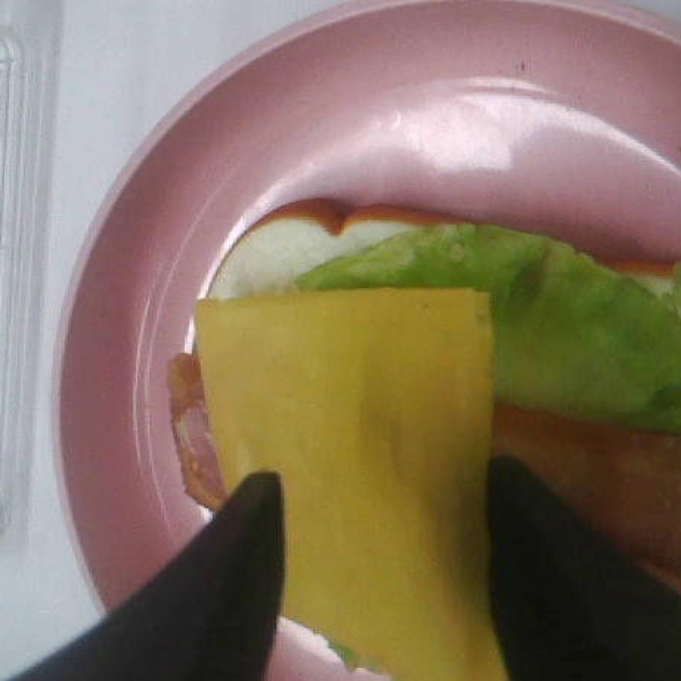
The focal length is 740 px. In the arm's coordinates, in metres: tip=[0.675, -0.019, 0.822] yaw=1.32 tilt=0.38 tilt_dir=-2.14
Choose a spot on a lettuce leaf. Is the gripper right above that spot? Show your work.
Lettuce leaf: at (594, 347)
Going straight down, the gripper lands at: (465, 386)
Offset right in the image ≈ 0.031 m
Offset up in the image ≈ 0.019 m
Image right, in the arm's axes = (cos(yaw), sin(yaw)) = (cos(1.32), sin(1.32)) = (0.248, 0.969)
Image up, in the arm's axes = (-sin(yaw), cos(yaw)) = (-0.969, 0.248)
Move = offset right × image right + offset up × image up = 0.031 × (0.248, 0.969) + 0.019 × (-0.969, 0.248) = (-0.011, 0.035) m
New position = tip + move = (0.675, -0.019) + (-0.011, 0.035) = (0.664, 0.016) m
Distance to move = √((-0.011)² + 0.035²) = 0.037 m
Lined up (within 0.02 m)? 0.037 ≥ 0.02, so no
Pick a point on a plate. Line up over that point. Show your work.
Plate: at (594, 126)
Going straight down, the gripper lands at: (465, 386)
Offset right in the image ≈ 0.026 m
Offset up in the image ≈ 0.063 m
Image right, in the arm's axes = (cos(yaw), sin(yaw)) = (cos(1.32), sin(1.32)) = (0.248, 0.969)
Image up, in the arm's axes = (-sin(yaw), cos(yaw)) = (-0.969, 0.248)
Move = offset right × image right + offset up × image up = 0.026 × (0.248, 0.969) + 0.063 × (-0.969, 0.248) = (-0.055, 0.041) m
New position = tip + move = (0.675, -0.019) + (-0.055, 0.041) = (0.620, 0.022) m
Distance to move = √((-0.055)² + 0.041²) = 0.069 m
Already lined up (within 0.02 m)? 0.069 ≥ 0.02, so no
